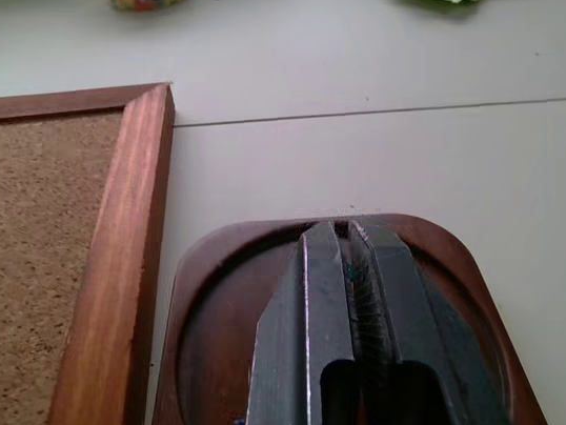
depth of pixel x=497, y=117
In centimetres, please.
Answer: Approx. 19.4 centimetres.
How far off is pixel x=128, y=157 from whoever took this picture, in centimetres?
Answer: Approx. 15.9 centimetres.
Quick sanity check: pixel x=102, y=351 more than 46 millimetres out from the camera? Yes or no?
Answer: Yes.
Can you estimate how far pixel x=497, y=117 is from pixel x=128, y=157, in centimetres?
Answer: Approx. 16.6 centimetres.
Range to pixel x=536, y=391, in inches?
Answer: Approx. 4.4 inches.
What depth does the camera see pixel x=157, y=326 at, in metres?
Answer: Approx. 0.121 metres.
